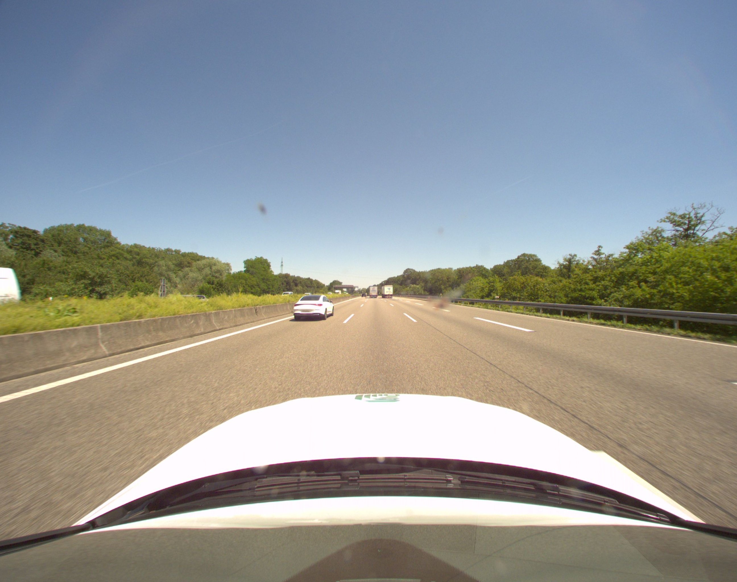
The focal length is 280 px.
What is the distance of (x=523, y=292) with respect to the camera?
90.1ft

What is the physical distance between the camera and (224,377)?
514 cm

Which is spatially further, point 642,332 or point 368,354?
point 642,332

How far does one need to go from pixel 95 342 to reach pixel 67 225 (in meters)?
101

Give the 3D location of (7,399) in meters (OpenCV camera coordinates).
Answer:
(-5.47, 1.63, 4.12)

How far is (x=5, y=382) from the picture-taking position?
505cm

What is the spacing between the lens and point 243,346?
8.09 m

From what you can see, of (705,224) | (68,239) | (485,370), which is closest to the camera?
(485,370)

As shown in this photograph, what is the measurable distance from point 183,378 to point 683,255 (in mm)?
19461

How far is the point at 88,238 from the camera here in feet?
239

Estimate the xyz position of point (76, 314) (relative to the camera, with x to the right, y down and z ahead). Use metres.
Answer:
(-7.69, 0.63, 7.14)

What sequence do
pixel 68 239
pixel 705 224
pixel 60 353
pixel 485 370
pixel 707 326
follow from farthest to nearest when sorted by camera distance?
pixel 68 239
pixel 705 224
pixel 707 326
pixel 60 353
pixel 485 370

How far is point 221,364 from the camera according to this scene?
6089 millimetres

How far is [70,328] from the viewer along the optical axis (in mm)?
6515

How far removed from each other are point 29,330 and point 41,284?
7.61 meters

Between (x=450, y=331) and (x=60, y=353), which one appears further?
(x=450, y=331)

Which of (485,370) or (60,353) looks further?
(60,353)

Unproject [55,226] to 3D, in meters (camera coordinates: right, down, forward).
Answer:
(-82.69, -15.97, 71.55)

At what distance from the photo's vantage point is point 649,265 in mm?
15613

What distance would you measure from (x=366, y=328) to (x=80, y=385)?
332 inches

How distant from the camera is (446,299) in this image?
4760 cm

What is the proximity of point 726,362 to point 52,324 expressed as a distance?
14.8 metres

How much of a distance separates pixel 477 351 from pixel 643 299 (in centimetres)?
1134
